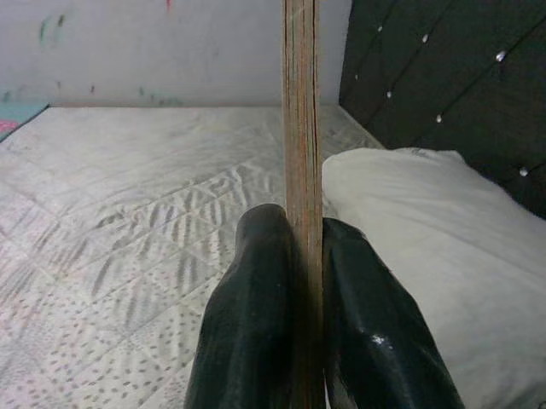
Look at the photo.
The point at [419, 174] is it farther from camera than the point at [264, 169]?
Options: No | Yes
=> No
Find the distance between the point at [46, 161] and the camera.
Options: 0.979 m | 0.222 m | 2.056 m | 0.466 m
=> 0.979 m
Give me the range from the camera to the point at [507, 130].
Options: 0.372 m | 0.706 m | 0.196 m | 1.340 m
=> 0.706 m
